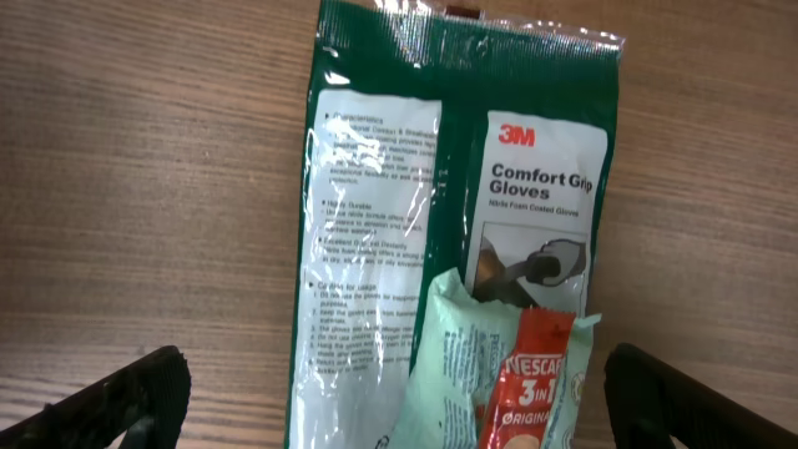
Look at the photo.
[request] In standard image coordinates, where y grows downward, which of the green packet located at 464,105 or the red sachet located at 521,398 has the larger y value?
[reply] the red sachet
[request] As the camera sees it, are both 'the gripper isn't right of the red sachet located at 521,398' and 'the red sachet located at 521,398 isn't left of the gripper' true?
[reply] yes
[request] If the photo is revealed on screen with an upward wipe, which of the green packet located at 464,105 or the red sachet located at 521,398 shows up first?
[reply] the red sachet
